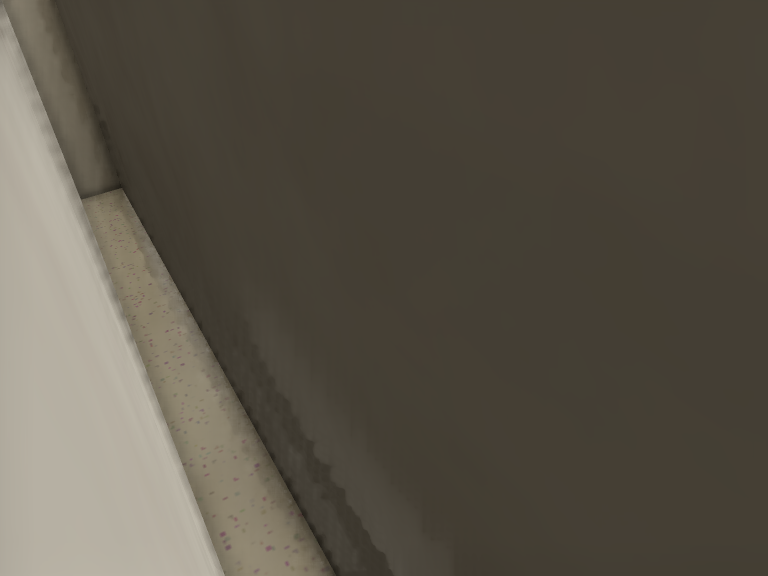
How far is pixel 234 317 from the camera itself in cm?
102.9

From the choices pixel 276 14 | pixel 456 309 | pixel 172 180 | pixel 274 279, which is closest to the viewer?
pixel 456 309

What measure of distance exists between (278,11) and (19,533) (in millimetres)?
403

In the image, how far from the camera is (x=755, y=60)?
147 millimetres

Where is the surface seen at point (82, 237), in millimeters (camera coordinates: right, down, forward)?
(-216, -36, 479)

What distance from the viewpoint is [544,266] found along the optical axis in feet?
0.809

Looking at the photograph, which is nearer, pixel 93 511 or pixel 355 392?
pixel 93 511

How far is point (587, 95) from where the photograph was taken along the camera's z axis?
7.74 inches

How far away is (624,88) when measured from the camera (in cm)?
18.3

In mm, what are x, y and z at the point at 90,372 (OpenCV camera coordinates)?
(-56, 16, 128)

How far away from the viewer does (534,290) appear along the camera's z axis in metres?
0.258

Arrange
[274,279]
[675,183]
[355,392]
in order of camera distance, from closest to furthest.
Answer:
[675,183]
[355,392]
[274,279]

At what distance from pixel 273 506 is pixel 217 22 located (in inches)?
34.02

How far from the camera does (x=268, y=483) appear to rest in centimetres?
120.3

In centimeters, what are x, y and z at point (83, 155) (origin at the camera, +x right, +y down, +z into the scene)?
(-108.2, -47.7, 240.7)

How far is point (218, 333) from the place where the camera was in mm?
1310

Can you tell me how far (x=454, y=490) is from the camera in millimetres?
418

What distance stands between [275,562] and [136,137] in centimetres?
88.7

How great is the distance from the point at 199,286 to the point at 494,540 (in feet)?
3.394

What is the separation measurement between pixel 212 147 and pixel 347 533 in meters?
0.479

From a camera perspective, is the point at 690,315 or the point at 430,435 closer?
the point at 690,315

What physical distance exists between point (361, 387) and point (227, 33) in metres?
0.292

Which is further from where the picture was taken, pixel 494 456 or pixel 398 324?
pixel 398 324
